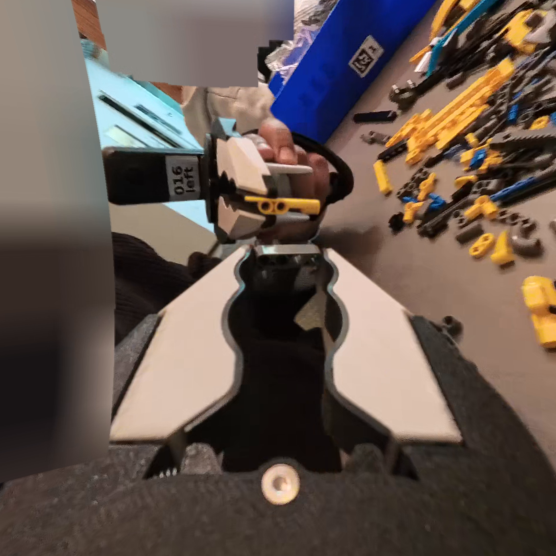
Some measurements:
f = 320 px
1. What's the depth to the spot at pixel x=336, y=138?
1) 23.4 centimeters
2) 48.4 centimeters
2
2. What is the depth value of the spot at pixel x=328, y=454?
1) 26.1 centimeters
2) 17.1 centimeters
1
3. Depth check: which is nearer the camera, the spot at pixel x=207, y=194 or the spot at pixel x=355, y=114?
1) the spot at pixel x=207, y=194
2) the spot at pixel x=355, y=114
1
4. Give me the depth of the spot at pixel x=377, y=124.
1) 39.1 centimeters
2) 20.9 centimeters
1
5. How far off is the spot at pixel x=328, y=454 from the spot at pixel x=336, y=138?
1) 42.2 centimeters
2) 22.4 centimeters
1
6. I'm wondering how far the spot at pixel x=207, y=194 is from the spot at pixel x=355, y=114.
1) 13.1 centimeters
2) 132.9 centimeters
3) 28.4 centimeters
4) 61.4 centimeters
3
